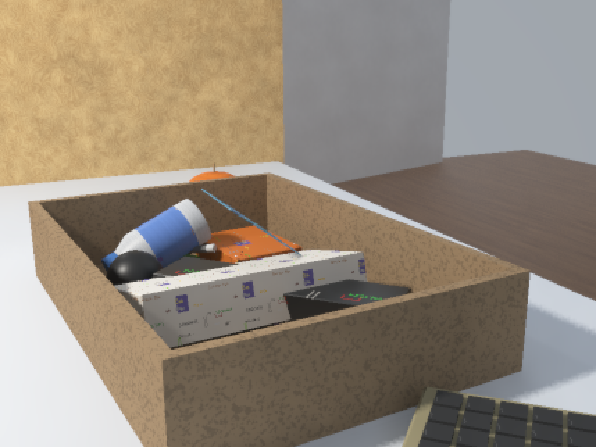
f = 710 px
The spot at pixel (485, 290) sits 46.1 centimetres from the camera.
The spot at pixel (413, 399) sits 45.1 centimetres from the camera.
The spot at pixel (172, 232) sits 65.1 centimetres from the camera.
